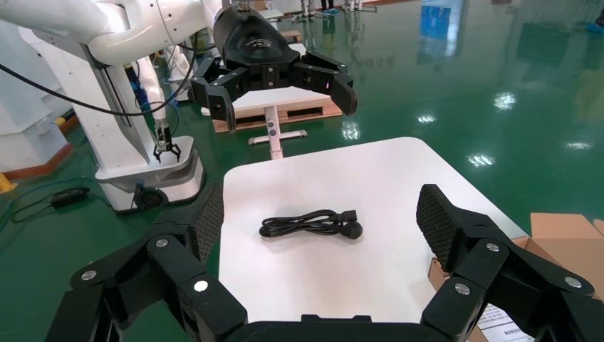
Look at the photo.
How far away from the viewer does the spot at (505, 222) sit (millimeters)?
606 millimeters
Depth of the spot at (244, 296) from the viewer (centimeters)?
52.4 centimeters
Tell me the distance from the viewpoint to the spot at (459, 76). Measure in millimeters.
2958 millimeters
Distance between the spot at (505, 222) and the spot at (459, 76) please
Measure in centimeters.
279.0 centimeters
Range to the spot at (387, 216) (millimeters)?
668 millimeters
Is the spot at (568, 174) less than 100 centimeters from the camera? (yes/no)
no
